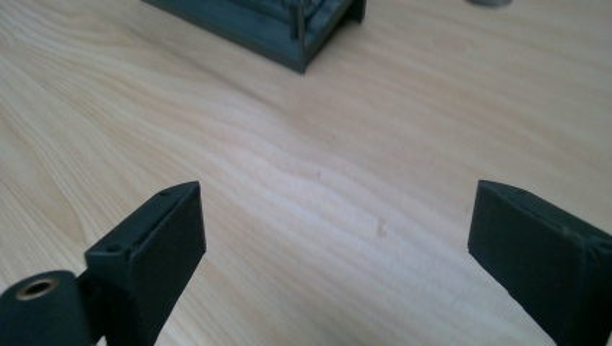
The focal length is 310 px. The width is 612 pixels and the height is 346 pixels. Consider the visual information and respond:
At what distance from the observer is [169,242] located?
74 millimetres

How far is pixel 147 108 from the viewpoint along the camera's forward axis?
24.0 cm

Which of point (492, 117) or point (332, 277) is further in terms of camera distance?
point (492, 117)

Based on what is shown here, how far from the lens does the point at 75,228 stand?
0.604 feet

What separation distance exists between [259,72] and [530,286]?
23.4 centimetres

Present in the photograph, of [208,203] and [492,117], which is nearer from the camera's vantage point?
[208,203]

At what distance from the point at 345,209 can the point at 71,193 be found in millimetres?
173

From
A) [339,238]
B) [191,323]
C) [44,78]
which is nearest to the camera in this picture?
[191,323]

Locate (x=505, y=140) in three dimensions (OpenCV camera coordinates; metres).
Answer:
(0.133, -0.022, 0.205)

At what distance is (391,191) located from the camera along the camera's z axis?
188mm

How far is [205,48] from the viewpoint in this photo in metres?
0.282

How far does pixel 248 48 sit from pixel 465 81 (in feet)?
0.594

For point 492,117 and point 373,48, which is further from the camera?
point 373,48

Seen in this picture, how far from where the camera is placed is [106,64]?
27.6cm

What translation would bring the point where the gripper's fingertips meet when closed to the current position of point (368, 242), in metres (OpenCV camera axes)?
(0.026, 0.029, 0.058)

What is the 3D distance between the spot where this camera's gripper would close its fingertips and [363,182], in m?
0.085

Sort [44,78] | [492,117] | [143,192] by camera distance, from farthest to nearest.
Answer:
[44,78] → [492,117] → [143,192]

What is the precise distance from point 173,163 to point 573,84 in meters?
0.296

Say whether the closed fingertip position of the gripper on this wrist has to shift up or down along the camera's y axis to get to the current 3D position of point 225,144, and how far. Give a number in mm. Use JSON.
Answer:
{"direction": "up", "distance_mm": 28}

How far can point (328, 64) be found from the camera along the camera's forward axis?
0.261 meters

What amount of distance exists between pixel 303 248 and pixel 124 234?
115mm

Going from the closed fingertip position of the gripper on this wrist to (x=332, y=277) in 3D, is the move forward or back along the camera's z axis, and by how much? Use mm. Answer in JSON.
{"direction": "forward", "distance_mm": 48}

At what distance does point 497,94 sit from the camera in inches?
9.07

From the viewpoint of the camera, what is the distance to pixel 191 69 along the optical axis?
26.6 centimetres

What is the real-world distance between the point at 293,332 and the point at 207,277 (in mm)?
53

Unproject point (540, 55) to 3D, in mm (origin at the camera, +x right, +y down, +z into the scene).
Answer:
(193, -97, 254)

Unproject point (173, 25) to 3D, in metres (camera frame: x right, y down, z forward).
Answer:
(-0.130, -0.148, 0.309)
